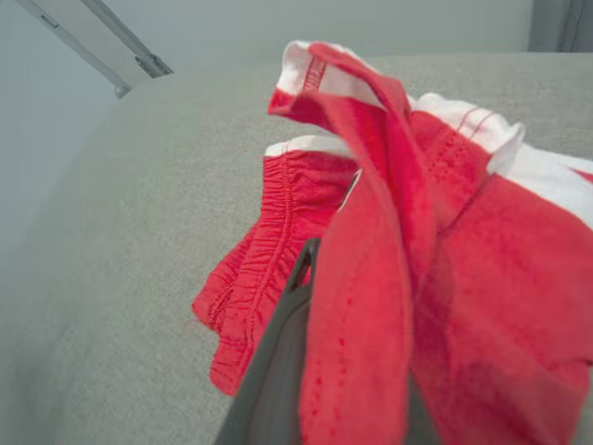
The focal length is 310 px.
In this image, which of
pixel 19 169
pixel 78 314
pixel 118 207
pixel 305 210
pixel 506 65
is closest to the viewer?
pixel 305 210

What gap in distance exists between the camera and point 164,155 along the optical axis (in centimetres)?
33.6

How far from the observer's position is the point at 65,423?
0.228 meters

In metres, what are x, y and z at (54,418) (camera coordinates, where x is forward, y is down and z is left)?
(0.236, 0.151, 0.186)

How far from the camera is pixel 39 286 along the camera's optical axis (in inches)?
12.86

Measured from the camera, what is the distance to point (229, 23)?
2.202 ft

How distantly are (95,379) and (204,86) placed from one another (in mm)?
334

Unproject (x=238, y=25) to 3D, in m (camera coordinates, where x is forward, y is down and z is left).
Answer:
(0.667, -0.431, 0.127)

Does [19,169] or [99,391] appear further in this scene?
[19,169]

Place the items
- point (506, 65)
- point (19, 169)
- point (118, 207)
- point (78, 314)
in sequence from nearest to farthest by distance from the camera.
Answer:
point (506, 65), point (78, 314), point (118, 207), point (19, 169)

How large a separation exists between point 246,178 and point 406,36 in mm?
448

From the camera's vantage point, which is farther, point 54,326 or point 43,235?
point 43,235

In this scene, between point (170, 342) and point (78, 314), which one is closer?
point (170, 342)

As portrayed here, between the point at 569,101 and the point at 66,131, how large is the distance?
100.9cm

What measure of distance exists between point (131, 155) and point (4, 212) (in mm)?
617

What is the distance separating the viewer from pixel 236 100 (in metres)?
0.339

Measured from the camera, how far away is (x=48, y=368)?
264mm

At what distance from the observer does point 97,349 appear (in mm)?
243

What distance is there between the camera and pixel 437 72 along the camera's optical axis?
0.235 m

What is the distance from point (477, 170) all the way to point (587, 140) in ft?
0.320

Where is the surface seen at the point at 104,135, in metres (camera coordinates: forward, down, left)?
(0.448, -0.125, 0.273)

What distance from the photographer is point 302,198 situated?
0.175m

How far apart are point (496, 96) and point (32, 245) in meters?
0.508
